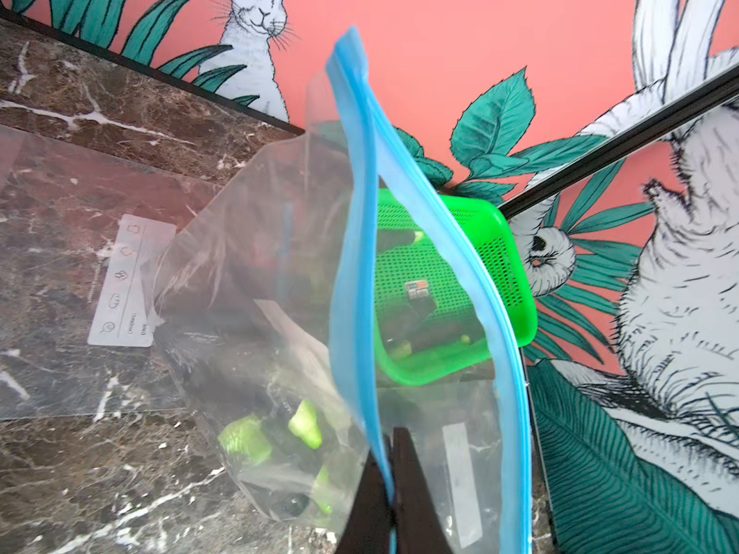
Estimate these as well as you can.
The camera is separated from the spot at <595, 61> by 46.9 cm.
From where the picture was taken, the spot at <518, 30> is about 43.1 cm away.
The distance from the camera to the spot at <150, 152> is 41.6 cm.
